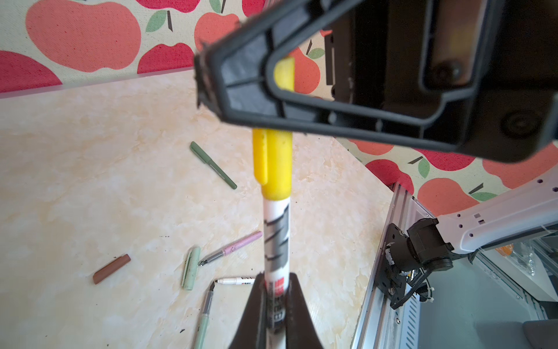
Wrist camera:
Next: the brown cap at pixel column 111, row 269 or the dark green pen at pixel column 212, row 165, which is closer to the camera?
the brown cap
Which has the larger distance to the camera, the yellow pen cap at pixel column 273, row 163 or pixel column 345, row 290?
pixel column 345, row 290
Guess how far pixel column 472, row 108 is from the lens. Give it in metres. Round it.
roughly 0.06 metres
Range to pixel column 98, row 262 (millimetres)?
roughly 269 millimetres
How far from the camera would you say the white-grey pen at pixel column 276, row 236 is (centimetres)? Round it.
roughly 7 centimetres
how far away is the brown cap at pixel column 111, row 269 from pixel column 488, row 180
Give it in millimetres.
roughly 900 millimetres
